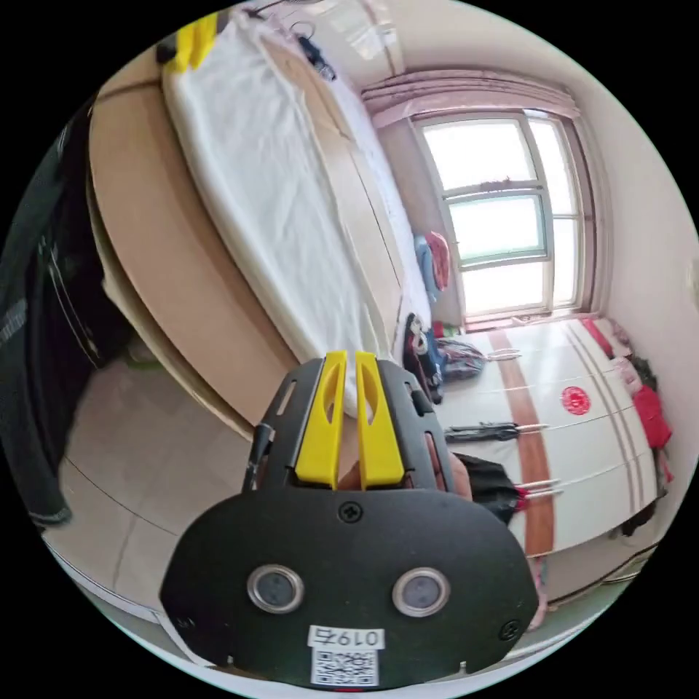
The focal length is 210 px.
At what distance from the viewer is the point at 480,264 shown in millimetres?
3235

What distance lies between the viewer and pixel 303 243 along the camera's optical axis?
342mm

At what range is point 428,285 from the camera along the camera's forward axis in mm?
2774

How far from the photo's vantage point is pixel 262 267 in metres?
0.252

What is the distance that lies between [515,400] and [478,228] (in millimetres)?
2969

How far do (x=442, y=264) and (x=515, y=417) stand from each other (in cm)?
226.3

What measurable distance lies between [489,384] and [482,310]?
6.944 ft

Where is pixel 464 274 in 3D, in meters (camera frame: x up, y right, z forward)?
(1.590, 2.212, 3.498)

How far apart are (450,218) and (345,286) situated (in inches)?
139.38

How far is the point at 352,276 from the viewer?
51.2 cm

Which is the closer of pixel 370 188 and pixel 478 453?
pixel 370 188

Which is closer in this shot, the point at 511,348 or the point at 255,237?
the point at 255,237

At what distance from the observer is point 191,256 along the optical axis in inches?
7.16

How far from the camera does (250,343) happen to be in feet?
0.849

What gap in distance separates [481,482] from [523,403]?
1.389m

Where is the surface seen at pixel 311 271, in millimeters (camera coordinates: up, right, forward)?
(158, -75, 361)

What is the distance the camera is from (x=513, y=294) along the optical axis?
3.437 m

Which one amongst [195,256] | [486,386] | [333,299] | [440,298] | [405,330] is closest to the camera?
[195,256]

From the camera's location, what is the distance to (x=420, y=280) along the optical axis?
241.7 centimetres

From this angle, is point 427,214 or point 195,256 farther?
point 427,214

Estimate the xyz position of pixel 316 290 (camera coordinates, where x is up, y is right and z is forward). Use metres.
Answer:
(0.124, -0.066, 0.372)

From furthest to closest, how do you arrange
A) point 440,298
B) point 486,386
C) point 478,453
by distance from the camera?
point 440,298 → point 486,386 → point 478,453

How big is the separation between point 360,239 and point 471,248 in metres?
3.663
